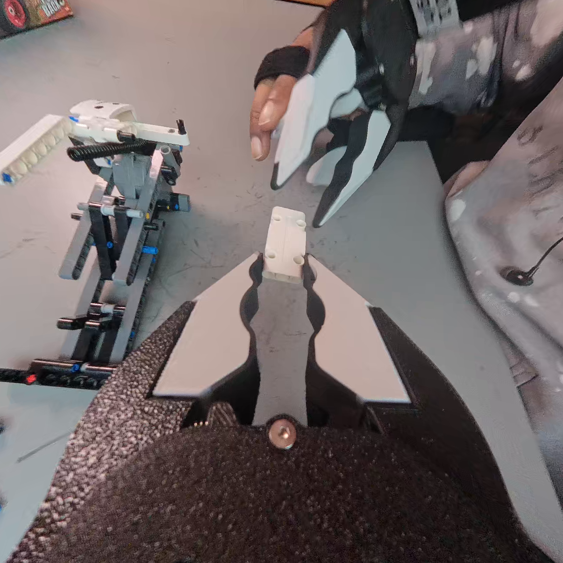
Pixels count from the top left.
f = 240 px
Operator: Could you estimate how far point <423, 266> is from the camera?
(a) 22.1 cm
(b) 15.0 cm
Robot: a
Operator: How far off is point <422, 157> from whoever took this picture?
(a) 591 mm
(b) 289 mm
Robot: b
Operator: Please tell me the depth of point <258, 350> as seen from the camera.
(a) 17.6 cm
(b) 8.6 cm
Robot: a
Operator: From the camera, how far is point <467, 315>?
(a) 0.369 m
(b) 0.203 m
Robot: b
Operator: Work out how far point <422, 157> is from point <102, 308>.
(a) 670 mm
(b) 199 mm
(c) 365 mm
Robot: c
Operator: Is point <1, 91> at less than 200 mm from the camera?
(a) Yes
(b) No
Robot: b
